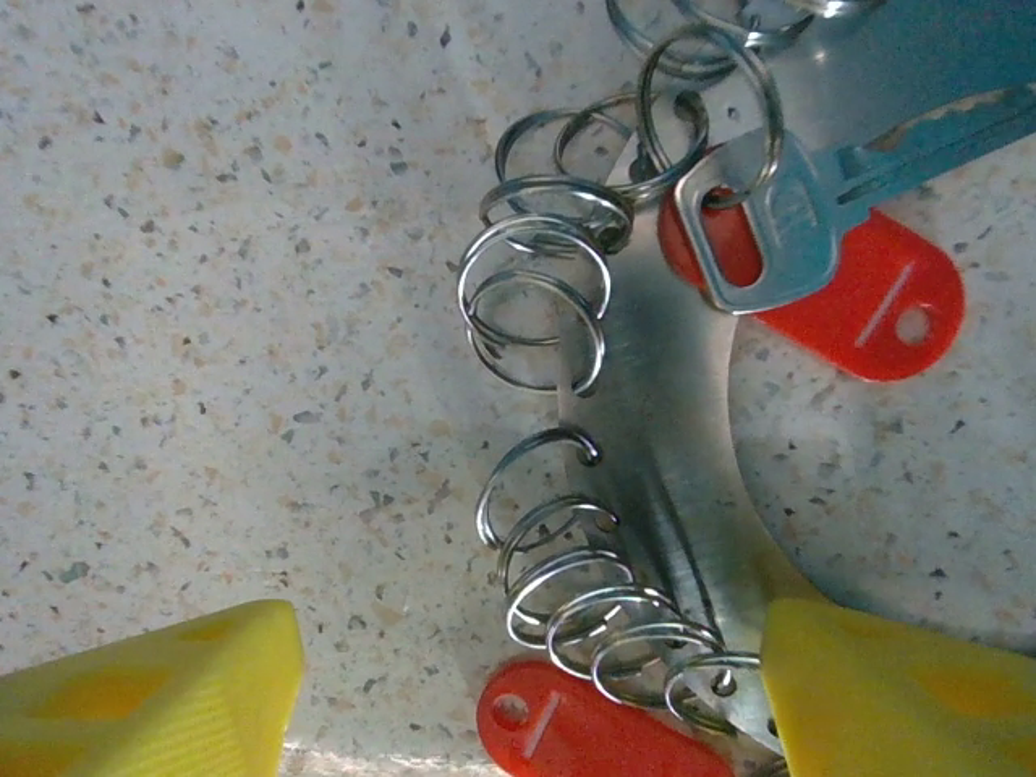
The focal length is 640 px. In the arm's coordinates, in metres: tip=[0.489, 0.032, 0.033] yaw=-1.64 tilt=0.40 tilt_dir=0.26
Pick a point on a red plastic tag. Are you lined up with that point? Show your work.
Red plastic tag: pixel (866, 308)
Spot straight below the gripper: (543, 585)
Error right in the picture ≈ 0.051 m
Error up in the picture ≈ 0.047 m
Picture right, in the arm's axes = (cos(yaw), sin(yaw)) = (cos(-1.64), sin(-1.64)) = (-0.069, -0.998)
Picture up, in the arm's axes = (-sin(yaw), cos(yaw)) = (0.998, -0.069)
Move = error right * picture right + error up * picture up = 0.051 * (-0.069, -0.998) + 0.047 * (0.998, -0.069) = (0.043, -0.054) m
Goal = tip + move = (0.489, 0.032) + (0.043, -0.054) = (0.532, -0.022) m
Length of the move = sqrt(0.043^2 + (-0.054)^2) = 0.069 m
Lined up (within 0.02 m)? 0.069 >= 0.02, so no
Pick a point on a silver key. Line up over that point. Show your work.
Silver key: pixel (761, 211)
Spot straight below the gripper: (543, 585)
Error right in the picture ≈ 0.034 m
Error up in the picture ≈ 0.061 m
Picture right, in the arm's axes = (cos(yaw), sin(yaw)) = (cos(-1.64), sin(-1.64)) = (-0.069, -0.998)
Picture up, in the arm's axes = (-sin(yaw), cos(yaw)) = (0.998, -0.069)
Move = error right * picture right + error up * picture up = 0.034 * (-0.069, -0.998) + 0.061 * (0.998, -0.069) = (0.059, -0.038) m
Goal = tip + move = (0.489, 0.032) + (0.059, -0.038) = (0.548, -0.006) m
Length of the move = sqrt(0.059^2 + (-0.038)^2) = 0.070 m
Lined up before moving (within 0.02 m)? 0.070 >= 0.02, so no
